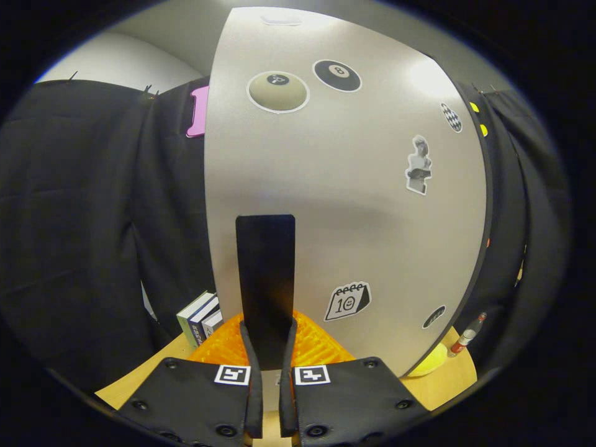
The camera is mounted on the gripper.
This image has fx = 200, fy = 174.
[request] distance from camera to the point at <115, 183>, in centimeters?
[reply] 57.9 cm
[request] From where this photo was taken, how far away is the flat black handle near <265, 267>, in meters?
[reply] 0.121 m
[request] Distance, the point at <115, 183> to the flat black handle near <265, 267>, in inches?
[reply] 35.3 in
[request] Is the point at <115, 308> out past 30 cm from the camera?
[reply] Yes
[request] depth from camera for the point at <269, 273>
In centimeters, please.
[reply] 12.2 cm
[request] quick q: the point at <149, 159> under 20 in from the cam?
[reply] No
